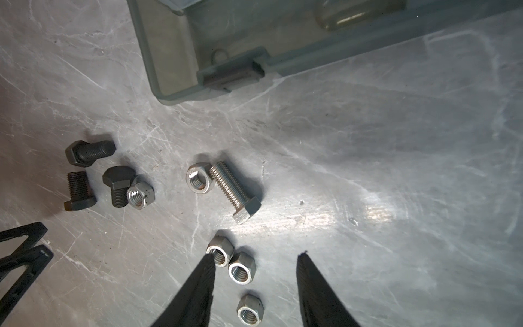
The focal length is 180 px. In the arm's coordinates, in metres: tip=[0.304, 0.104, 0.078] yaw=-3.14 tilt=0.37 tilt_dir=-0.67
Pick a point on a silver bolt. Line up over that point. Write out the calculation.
Silver bolt: pixel (234, 192)
Spot straight below the gripper: (280, 205)
Gap right in the image ≈ -0.035 m
Gap up in the image ≈ 0.013 m
Image right, in the arm's axes = (cos(yaw), sin(yaw)) = (cos(-3.14), sin(-3.14)) = (-1.000, -0.002)
Image up, in the arm's axes = (-sin(yaw), cos(yaw)) = (0.002, -1.000)
Move = gap right × image right + gap up × image up = -0.035 × (-1.000, -0.002) + 0.013 × (0.002, -1.000) = (0.035, -0.013) m
Goal = tip + move = (0.304, 0.104) + (0.035, -0.013) = (0.339, 0.091) m
Length of the move = √(0.035² + (-0.013)²) = 0.037 m
Lined up to begin with (within 0.02 m)? 0.037 ≥ 0.02, so no
